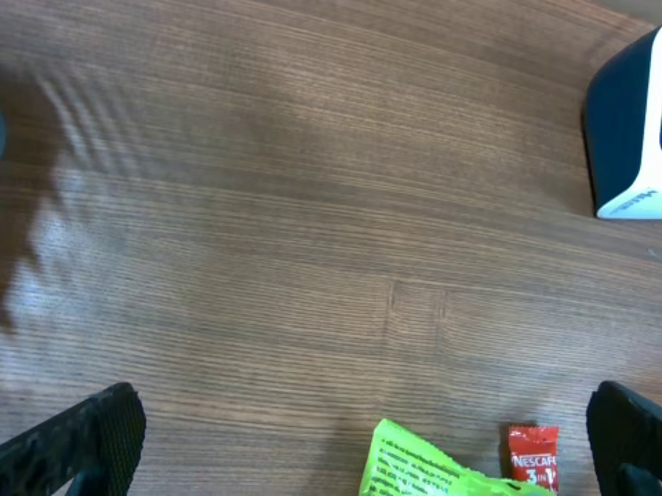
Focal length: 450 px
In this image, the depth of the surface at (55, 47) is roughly 290 mm.
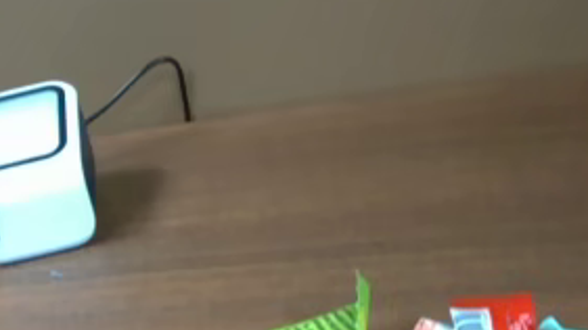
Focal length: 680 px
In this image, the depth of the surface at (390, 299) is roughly 374 mm.
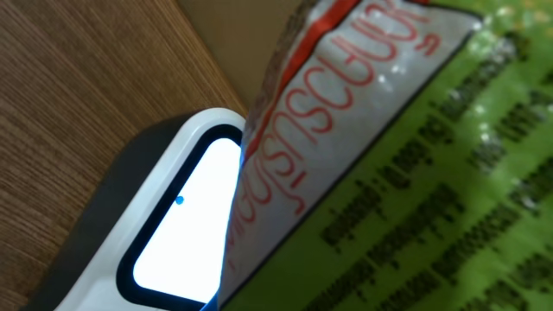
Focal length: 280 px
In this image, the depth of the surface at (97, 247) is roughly 111 mm.
